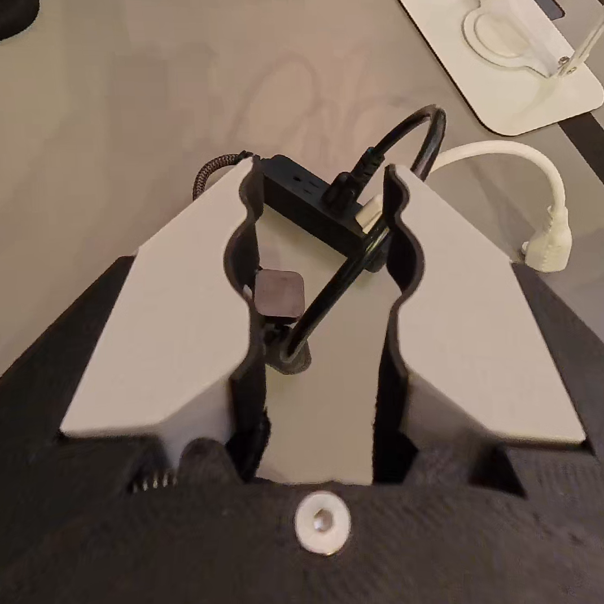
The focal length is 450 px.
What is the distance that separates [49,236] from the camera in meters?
0.330

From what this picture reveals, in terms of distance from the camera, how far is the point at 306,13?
412 mm

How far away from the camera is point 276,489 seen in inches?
2.31

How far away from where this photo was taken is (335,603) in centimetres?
5.1

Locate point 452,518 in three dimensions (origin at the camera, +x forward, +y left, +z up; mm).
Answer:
(56, -17, -22)

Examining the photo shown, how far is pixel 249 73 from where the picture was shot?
0.386m

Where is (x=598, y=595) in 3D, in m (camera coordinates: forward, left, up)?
(0.051, -0.029, -0.027)

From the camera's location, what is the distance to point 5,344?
31.2 centimetres

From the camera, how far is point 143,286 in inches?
3.46

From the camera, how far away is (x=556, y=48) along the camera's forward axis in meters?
0.443

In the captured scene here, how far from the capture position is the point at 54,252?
1.077 feet

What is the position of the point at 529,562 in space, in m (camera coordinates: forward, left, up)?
(0.053, -0.024, -0.025)
